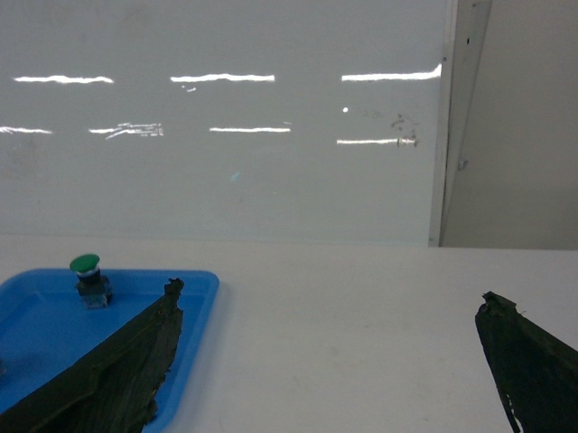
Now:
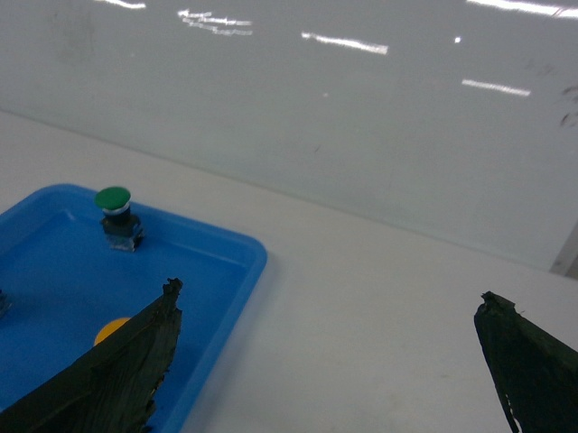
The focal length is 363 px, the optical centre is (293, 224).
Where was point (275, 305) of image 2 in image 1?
[233, 314]
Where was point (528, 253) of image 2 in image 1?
[409, 238]
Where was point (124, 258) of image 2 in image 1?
[99, 313]
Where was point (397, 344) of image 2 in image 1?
[329, 316]
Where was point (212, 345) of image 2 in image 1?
[190, 344]
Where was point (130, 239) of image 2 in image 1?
[103, 295]
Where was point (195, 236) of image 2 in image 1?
[157, 282]
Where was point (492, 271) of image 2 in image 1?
[388, 256]
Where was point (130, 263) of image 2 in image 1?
[106, 315]
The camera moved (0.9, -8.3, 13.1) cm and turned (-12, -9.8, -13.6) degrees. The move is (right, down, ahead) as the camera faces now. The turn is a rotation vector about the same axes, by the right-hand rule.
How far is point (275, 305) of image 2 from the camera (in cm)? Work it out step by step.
Match in image 1: (233, 314)
Lens distortion: small
With the camera's turn undone = (233, 314) rotated by (12, 9.8, 13.6) degrees = (286, 227)
Parallax in y = 227 - 305 = -78 px
Pixels from centre = 227 - 224 = 3 px
Depth = (focal length × move down - pixels from centre × move ahead) / parallax = (363 × (-8.3) - 3 × 13.1) / (-78) = (-3012.9 - 39.3) / (-78) = -3052.2 / (-78) = 39.1 cm
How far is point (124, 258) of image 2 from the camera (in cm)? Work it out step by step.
Match in image 1: (99, 313)
Lens distortion: small
With the camera's turn undone = (99, 313) rotated by (12, 9.8, 13.6) degrees = (170, 196)
Parallax in y = 196 - 258 = -62 px
Pixels from centre = 196 - 224 = -28 px
Depth = (focal length × move down - pixels from centre × move ahead) / parallax = (363 × (-8.3) - (-28) × 13.1) / (-62) = (-3012.9 - (-366.8)) / (-62) = -2646.1 / (-62) = 42.7 cm
